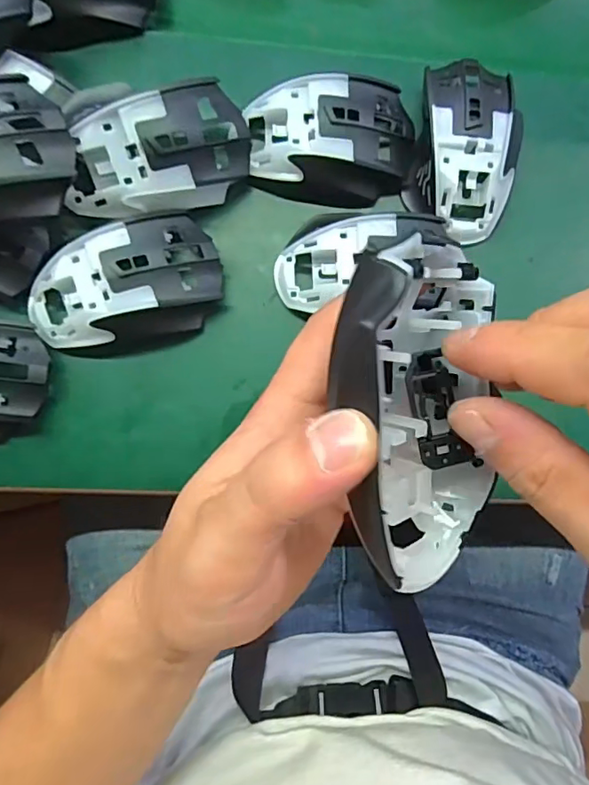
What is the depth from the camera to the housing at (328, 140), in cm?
34.7
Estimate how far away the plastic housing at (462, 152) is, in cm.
34.8
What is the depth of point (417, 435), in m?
0.15
